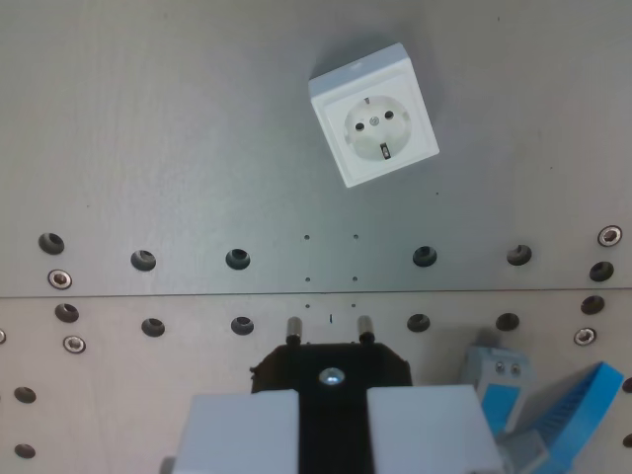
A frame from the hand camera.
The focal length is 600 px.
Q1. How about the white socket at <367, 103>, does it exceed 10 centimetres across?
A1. No.

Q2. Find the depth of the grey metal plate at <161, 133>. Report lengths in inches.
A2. 15.8 inches or so.

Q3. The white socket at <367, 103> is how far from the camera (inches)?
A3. I'd say 13.6 inches.

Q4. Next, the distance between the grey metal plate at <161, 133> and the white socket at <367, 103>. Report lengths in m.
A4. It's about 0.145 metres.

